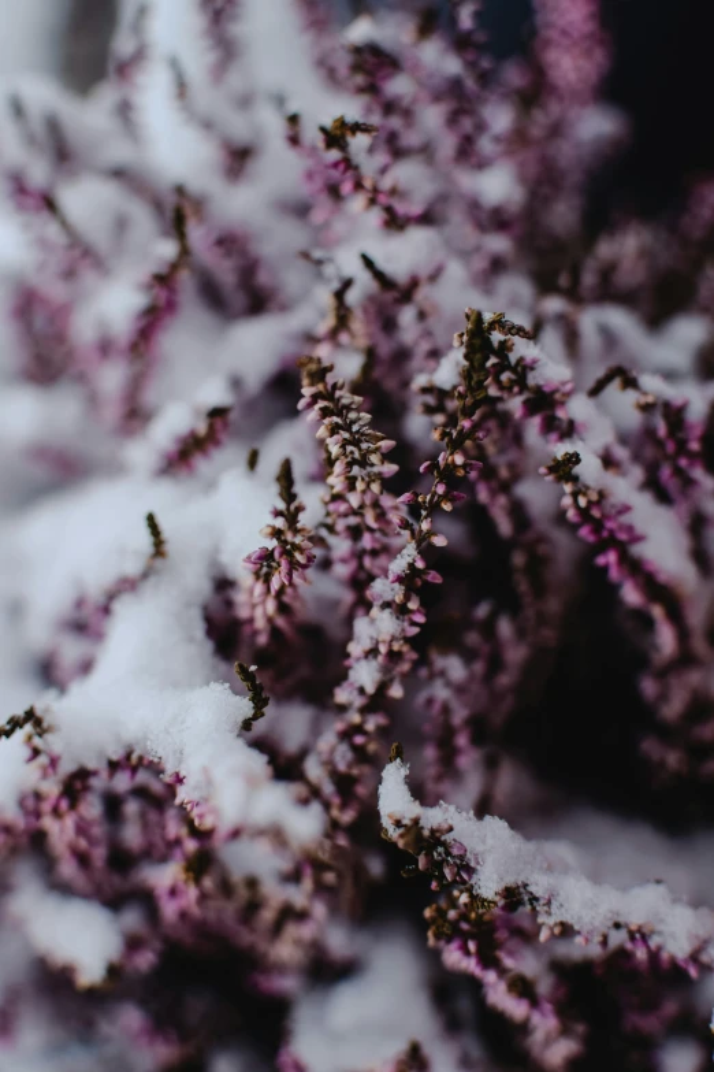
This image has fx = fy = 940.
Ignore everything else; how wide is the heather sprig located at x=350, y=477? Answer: ~14 mm
